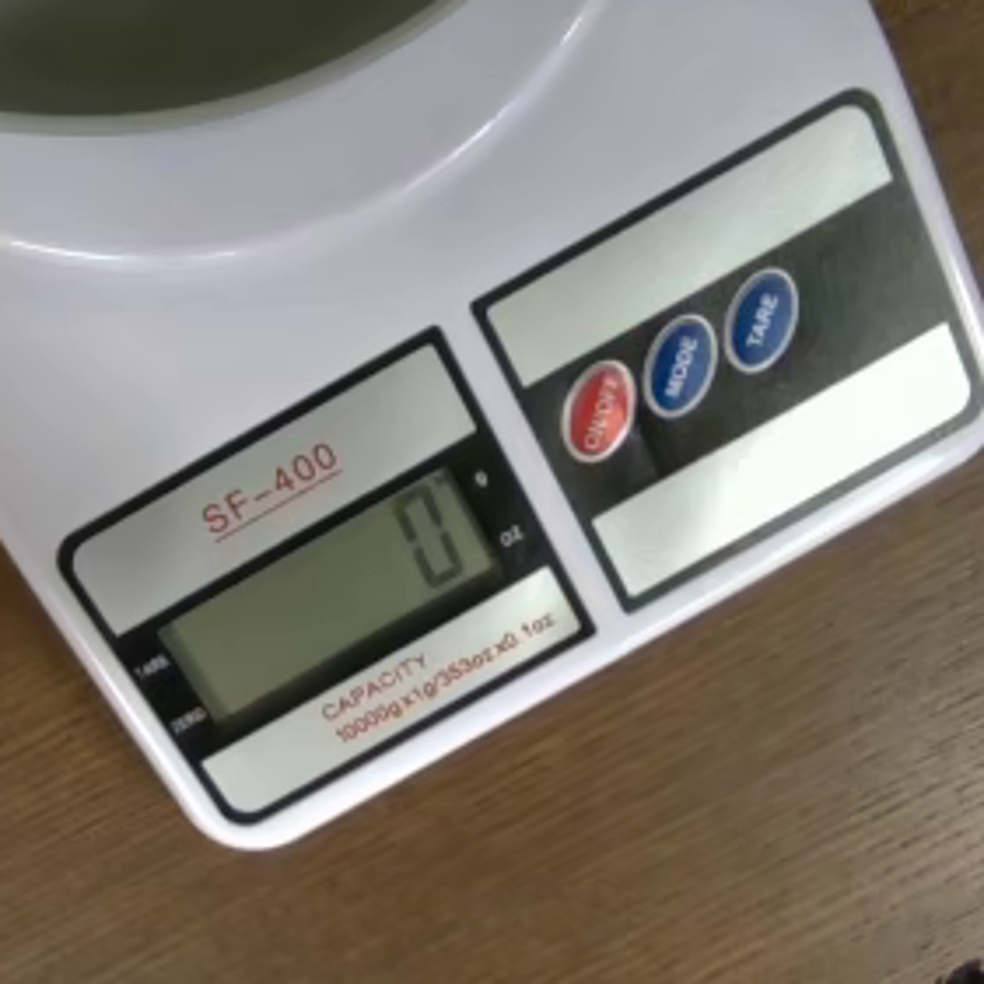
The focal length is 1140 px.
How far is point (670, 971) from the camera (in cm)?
21.4
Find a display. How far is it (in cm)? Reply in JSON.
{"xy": [397, 555], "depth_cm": 18.0}
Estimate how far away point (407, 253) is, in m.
0.168
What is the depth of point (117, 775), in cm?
20.2
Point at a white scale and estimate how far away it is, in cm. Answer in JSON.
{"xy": [421, 306], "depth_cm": 17.0}
